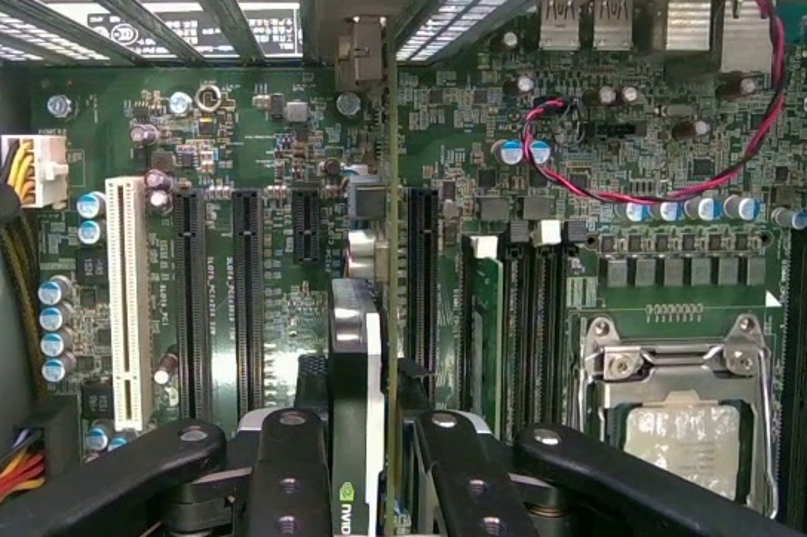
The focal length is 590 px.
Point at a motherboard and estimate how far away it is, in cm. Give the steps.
Location: (623, 322)
Edges: (41, 240), (786, 279)
Apparent size = √((786 − 41)² + (279 − 240)²) = 746 px
Actual size ≈ 27.2 cm
Depth = focal length × actual size ÷ apparent size = 590 × 27.2 ÷ 746 = 21.5 cm
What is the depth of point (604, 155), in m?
0.210
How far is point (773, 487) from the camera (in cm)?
21.7
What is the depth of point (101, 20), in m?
0.137
